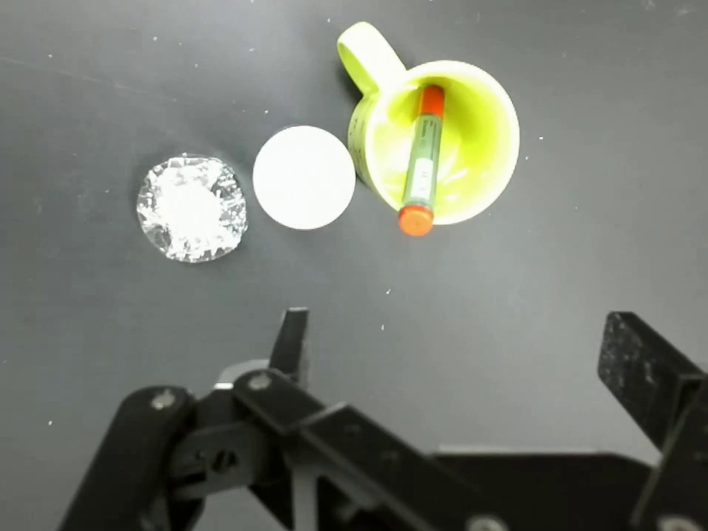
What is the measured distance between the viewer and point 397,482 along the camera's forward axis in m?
0.079

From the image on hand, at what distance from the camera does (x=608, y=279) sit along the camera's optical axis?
43.7 centimetres

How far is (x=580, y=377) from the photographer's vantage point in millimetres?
458

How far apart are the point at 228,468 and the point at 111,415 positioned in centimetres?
34.7

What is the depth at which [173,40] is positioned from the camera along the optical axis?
13.86 inches

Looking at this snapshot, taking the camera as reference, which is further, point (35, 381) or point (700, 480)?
point (35, 381)

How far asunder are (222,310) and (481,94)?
23.6 centimetres

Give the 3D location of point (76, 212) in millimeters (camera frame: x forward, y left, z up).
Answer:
(373, 190, 37)

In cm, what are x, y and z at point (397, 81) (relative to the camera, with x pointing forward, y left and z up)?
(28.3, -2.3, 9.6)

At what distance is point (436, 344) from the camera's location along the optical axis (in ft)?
1.420

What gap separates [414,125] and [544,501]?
0.988 feet

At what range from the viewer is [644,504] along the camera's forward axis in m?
0.073

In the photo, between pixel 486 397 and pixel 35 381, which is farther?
pixel 486 397

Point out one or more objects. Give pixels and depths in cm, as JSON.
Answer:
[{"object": "red-ended marker", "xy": [423, 163], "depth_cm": 29.8}]

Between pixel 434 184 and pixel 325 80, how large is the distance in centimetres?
13.0

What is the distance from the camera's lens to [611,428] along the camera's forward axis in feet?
1.562

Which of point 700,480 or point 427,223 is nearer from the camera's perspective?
point 700,480

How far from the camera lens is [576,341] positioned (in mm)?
448
